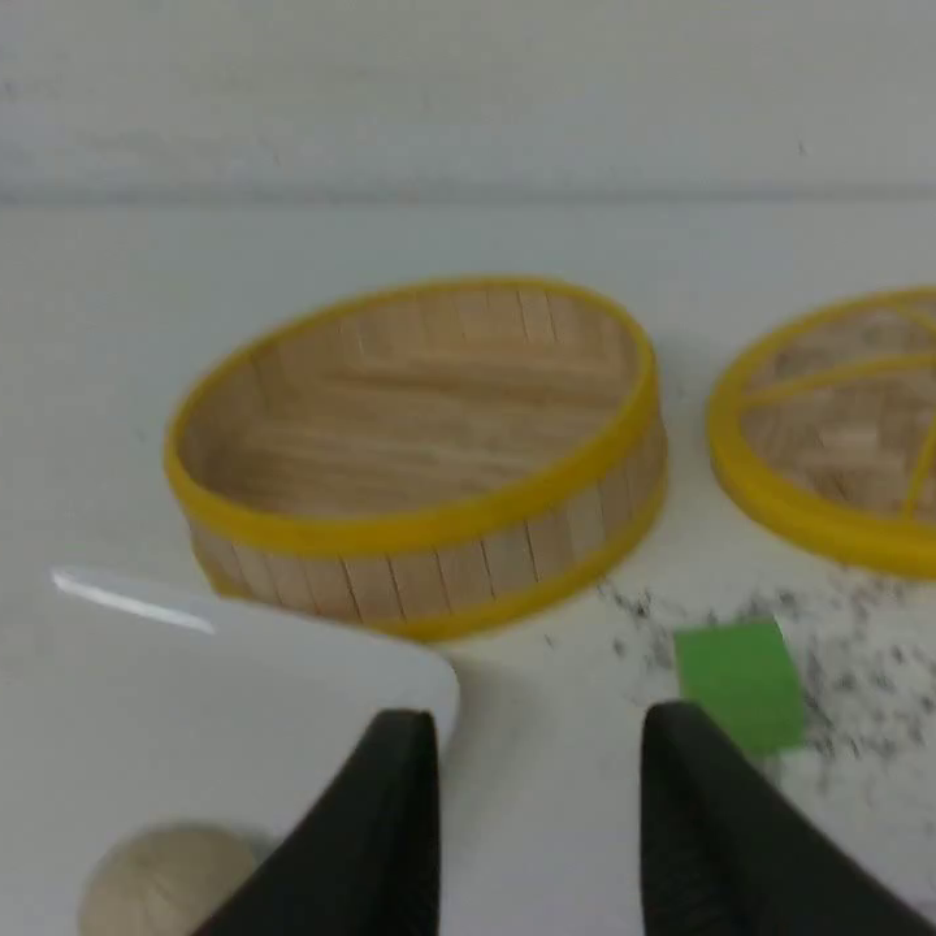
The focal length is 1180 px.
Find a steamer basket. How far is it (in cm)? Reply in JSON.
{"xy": [420, 456], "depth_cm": 54.5}
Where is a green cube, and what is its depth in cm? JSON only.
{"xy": [739, 684], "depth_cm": 38.1}
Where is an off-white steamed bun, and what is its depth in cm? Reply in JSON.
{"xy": [163, 876], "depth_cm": 34.2}
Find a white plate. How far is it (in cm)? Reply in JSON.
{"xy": [147, 714], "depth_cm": 46.0}
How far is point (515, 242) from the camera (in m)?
0.789
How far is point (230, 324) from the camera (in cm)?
76.3
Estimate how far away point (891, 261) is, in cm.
67.0
